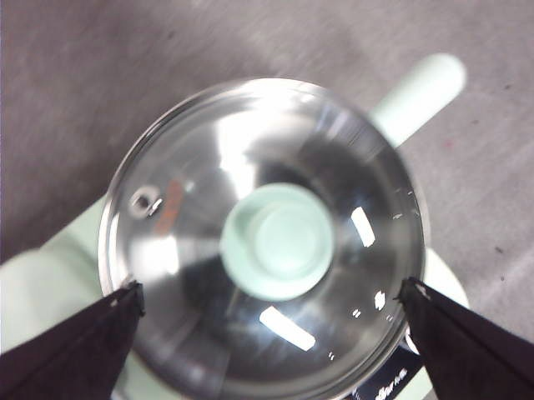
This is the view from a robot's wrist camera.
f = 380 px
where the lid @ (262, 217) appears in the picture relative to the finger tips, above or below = above
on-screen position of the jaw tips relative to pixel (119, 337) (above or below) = above
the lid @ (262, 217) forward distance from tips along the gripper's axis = 26 mm
